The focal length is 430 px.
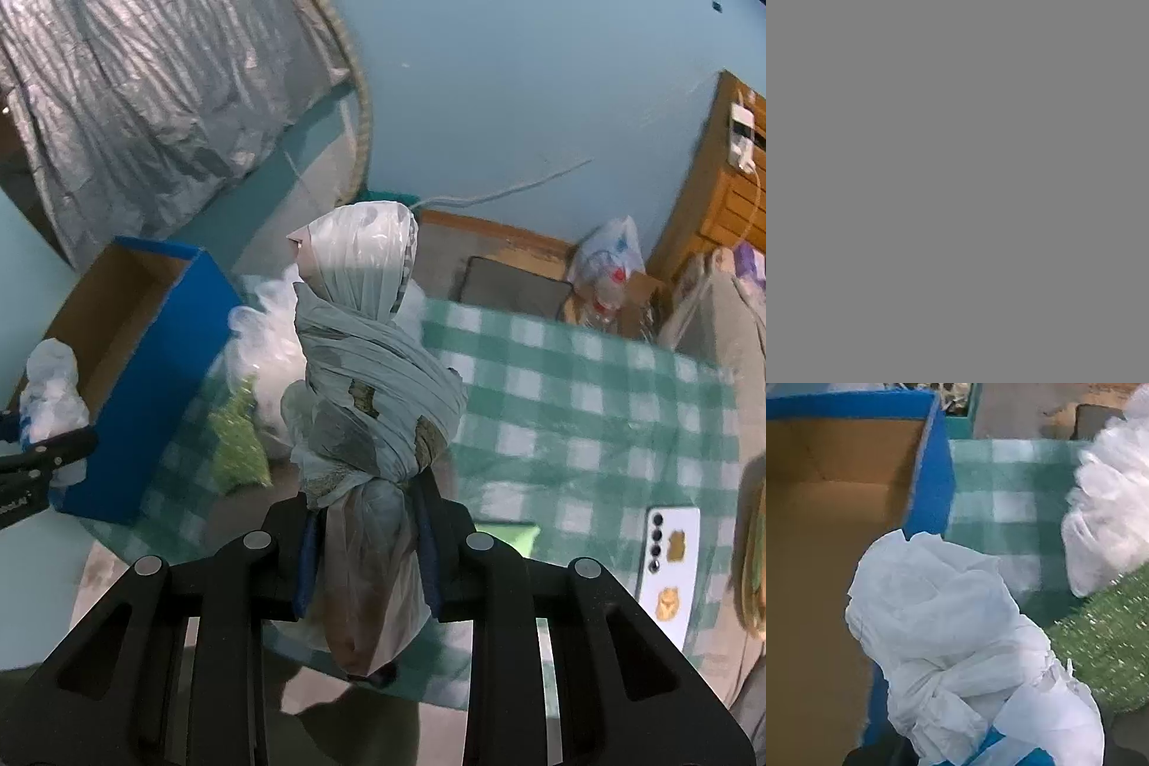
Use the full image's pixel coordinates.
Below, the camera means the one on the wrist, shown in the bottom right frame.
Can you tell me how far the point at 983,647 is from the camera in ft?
0.281

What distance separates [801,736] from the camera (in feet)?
0.944

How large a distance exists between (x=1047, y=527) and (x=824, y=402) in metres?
0.199

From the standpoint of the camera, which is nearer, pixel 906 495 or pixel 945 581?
pixel 945 581

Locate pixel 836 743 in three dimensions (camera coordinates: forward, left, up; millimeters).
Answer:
(283, 90, -121)

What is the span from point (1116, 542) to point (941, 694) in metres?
0.170

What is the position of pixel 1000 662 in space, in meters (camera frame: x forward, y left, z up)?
(0.084, -0.008, -0.018)

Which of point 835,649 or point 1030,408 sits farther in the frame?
point 1030,408

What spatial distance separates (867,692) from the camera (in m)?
0.296

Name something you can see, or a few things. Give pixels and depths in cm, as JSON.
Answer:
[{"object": "green glittery cloth", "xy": [1135, 647], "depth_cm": 21.7}]

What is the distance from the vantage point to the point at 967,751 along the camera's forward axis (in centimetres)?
7.7

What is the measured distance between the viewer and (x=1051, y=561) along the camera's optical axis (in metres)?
0.325

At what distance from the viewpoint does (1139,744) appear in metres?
0.212

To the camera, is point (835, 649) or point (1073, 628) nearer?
point (1073, 628)

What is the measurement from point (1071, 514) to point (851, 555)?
187 millimetres

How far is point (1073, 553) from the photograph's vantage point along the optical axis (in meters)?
0.242

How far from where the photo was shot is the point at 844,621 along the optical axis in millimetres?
321
